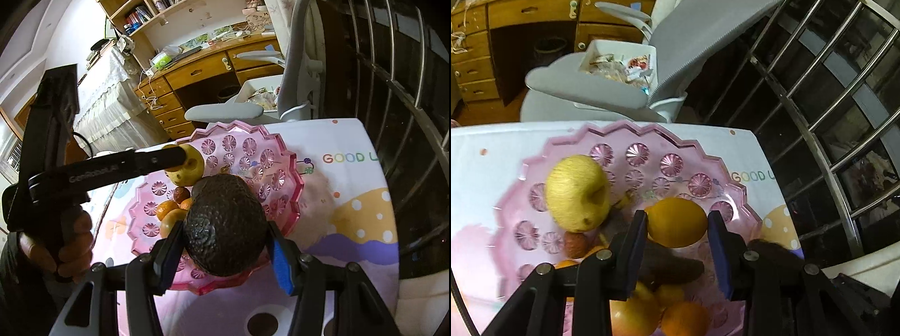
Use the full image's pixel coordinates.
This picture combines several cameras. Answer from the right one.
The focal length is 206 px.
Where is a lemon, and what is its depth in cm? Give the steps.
Position in the image: (678, 222)
Edges: (673, 197), (681, 248)
Size in the image = √((681 - 673)² + (248 - 197)²) = 52 px
True size ≈ 3.0 cm
Distance = focal length · true size / size in the image = 206 · 3.0 / 52 = 11.9 cm
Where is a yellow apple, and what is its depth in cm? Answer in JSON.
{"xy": [577, 194], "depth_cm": 15.4}
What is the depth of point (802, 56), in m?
0.413
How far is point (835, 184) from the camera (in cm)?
35.6
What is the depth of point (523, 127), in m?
0.250
